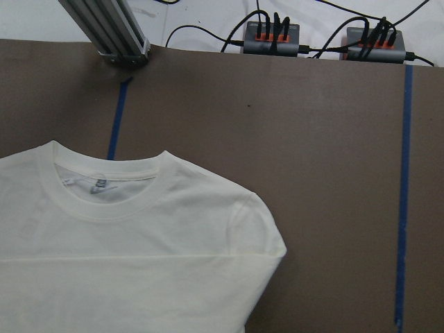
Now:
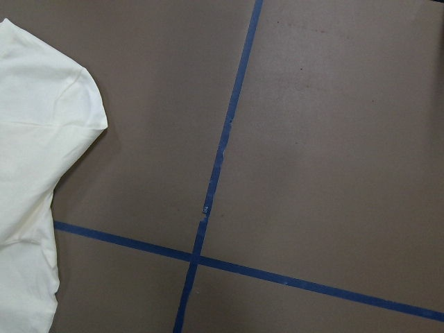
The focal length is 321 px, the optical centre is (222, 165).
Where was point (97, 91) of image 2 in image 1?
[269, 214]
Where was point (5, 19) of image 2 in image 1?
[165, 152]
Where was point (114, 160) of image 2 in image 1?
[298, 282]
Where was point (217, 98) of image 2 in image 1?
[386, 207]
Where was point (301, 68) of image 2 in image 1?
out of view
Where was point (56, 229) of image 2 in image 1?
out of view
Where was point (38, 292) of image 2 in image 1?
out of view
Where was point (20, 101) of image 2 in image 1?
[193, 232]
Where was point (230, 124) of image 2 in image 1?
[405, 232]
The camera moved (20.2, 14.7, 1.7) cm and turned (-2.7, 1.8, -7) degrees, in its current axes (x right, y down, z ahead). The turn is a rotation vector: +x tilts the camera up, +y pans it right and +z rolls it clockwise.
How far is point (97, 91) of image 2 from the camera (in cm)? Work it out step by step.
In image 1: (269, 214)
Lens distortion: small
Without the rotation = (269, 214) rotated by (2.7, -1.8, 7) degrees = (253, 203)
Disparity in x = 253 - 97 = 156 px
Pixels from centre = 253 - 222 = 31 px
Depth = (focal length * move right - pixels from centre * move ahead) / disparity = (321 * 20.2 - 31 * 1.7) / 156 = (6484.2 - 52.7) / 156 = 6431.5 / 156 = 41.2 cm
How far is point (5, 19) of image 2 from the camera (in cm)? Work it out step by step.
In image 1: (165, 152)
Lens distortion: small
Without the rotation = (165, 152) rotated by (2.7, -1.8, 7) degrees = (157, 129)
Disparity in x = 157 - 5 = 152 px
Pixels from centre = 157 - 222 = -65 px
Depth = (focal length * move right - pixels from centre * move ahead) / disparity = (321 * 20.2 - (-65) * 1.7) / 152 = (6484.2 - (-110.5)) / 152 = 6594.7 / 152 = 43.4 cm
